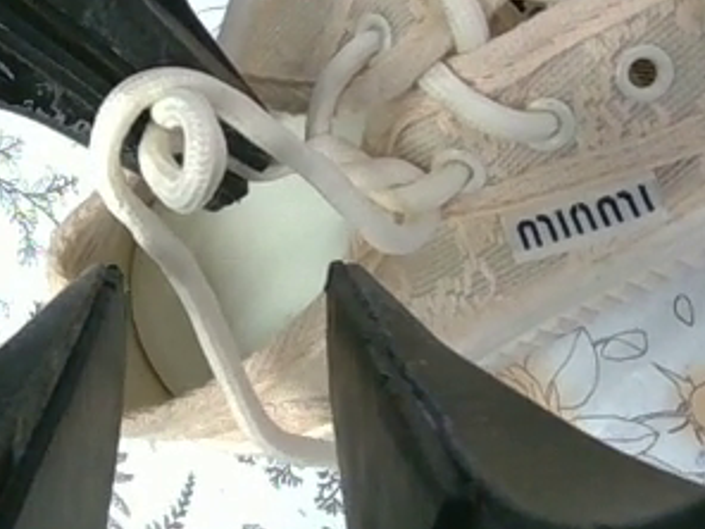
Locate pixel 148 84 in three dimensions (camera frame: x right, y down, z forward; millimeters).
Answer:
(-28, -25, 139)

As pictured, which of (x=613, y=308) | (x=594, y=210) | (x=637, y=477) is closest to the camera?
(x=637, y=477)

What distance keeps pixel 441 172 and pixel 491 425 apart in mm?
84

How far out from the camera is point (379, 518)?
10.3 centimetres

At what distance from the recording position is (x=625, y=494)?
7.3 cm

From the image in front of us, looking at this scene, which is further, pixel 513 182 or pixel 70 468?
pixel 513 182

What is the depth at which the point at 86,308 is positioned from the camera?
120 mm

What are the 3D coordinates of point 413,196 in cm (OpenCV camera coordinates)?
(0.9, -1.1, 16.9)

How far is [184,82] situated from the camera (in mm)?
141

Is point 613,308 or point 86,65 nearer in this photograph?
point 86,65

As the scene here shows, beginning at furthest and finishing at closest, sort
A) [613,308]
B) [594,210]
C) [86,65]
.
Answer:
1. [613,308]
2. [594,210]
3. [86,65]

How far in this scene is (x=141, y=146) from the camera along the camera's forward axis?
0.471 ft

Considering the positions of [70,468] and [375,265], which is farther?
[375,265]

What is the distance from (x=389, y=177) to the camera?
170 millimetres

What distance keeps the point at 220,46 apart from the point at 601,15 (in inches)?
2.35

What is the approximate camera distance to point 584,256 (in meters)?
0.173

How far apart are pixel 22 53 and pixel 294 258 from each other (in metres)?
0.079

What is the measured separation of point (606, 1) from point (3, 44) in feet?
0.290

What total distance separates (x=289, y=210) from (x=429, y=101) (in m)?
0.044

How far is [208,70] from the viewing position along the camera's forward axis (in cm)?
15.3

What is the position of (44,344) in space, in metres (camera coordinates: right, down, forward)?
(-0.033, 0.008, 0.108)

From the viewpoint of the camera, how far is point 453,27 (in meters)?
0.159

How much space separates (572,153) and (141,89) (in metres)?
0.070
